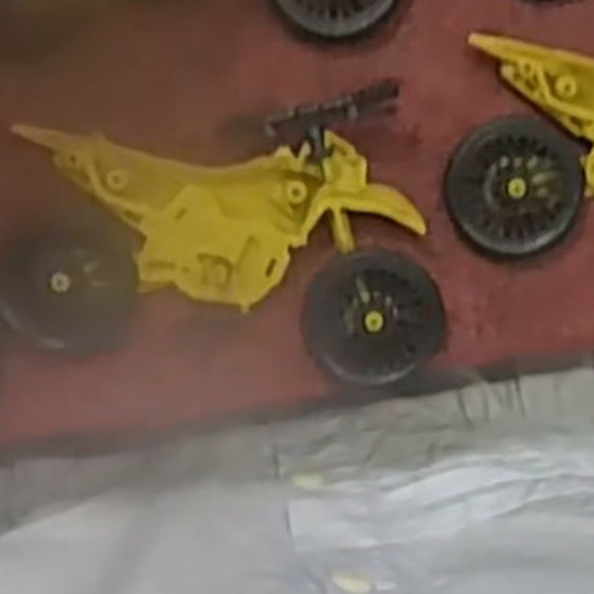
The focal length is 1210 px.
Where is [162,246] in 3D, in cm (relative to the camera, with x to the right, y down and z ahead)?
(-3.6, -1.4, 33.2)

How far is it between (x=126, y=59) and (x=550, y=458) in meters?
0.172

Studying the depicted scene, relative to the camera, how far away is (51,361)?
33.3 cm

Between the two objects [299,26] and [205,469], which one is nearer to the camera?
[299,26]

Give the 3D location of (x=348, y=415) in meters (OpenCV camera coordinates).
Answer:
(0.017, 0.040, 0.410)

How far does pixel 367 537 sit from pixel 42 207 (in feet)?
0.420

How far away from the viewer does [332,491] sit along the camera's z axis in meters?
0.374

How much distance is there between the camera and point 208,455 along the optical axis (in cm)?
40.3

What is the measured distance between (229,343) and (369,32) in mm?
93

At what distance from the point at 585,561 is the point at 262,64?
0.513 feet

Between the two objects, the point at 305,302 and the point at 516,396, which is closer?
the point at 305,302

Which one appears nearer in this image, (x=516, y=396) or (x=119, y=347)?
(x=119, y=347)

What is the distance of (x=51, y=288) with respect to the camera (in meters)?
0.331

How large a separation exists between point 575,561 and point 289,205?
119mm

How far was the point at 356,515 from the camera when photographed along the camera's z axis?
0.359 m

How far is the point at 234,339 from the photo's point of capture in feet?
1.090

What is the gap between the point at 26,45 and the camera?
0.328m

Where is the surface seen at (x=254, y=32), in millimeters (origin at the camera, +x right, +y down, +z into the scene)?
(-11, -72, 330)

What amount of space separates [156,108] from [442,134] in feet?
0.256

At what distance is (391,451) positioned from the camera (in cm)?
39.0

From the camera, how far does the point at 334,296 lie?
13.00 inches
